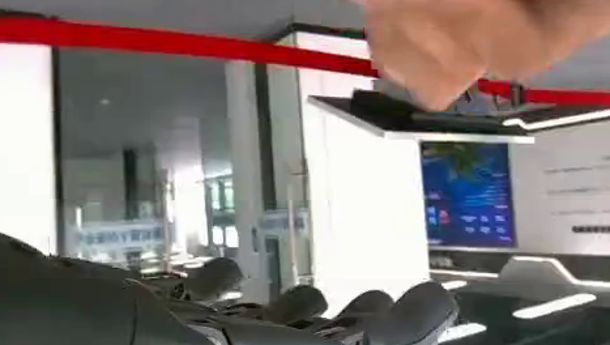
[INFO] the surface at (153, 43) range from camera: 4 feet
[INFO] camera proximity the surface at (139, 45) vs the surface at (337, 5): The surface at (139, 45)
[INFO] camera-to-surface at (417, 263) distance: 12 feet
